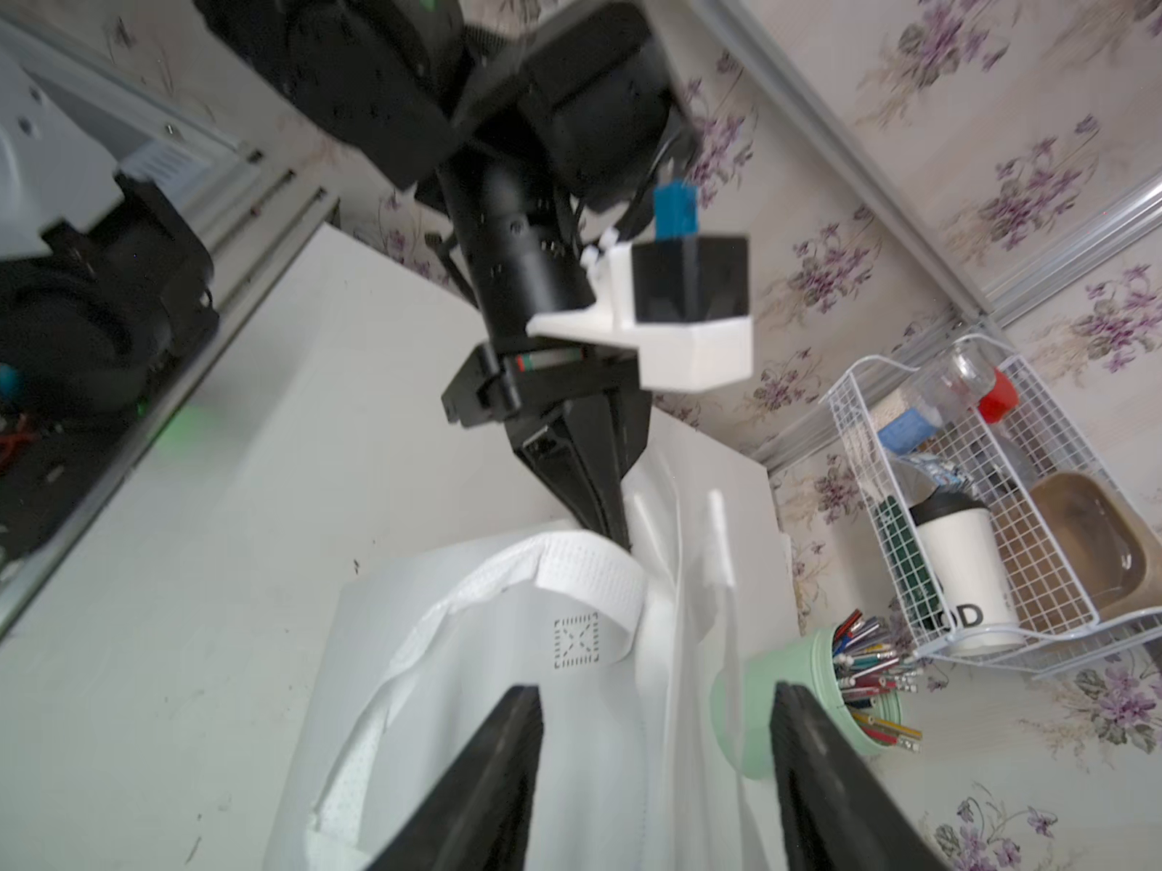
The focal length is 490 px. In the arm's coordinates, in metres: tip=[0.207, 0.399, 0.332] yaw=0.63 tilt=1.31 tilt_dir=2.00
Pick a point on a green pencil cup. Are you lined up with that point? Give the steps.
Green pencil cup: at (802, 663)
Spot straight below the gripper: (296, 861)
Offset right in the picture ~ 0.334 m
Offset up in the picture ~ 0.149 m
Picture right, in the arm's axes = (cos(yaw), sin(yaw)) = (cos(0.63), sin(0.63)) = (0.808, 0.589)
Picture up, in the arm's axes = (-sin(yaw), cos(yaw)) = (-0.589, 0.808)
Move = offset right * picture right + offset up * picture up = 0.334 * (0.808, 0.589) + 0.149 * (-0.589, 0.808) = (0.182, 0.317) m
New position = tip + move = (0.207, 0.399) + (0.182, 0.317) = (0.389, 0.716) m
Length of the move = sqrt(0.182**2 + 0.317**2) = 0.366 m
Lined up (within 0.02 m)? 0.366 >= 0.02, so no
